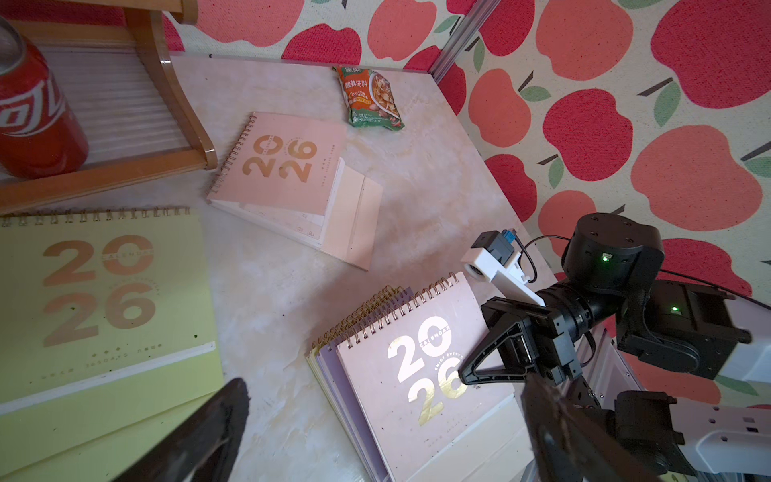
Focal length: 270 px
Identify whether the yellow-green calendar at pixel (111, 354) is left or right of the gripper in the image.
left
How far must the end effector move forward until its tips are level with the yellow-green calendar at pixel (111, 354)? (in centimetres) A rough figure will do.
9 cm
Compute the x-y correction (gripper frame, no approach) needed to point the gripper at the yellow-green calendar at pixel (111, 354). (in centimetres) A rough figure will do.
left: 22 cm / down: 9 cm
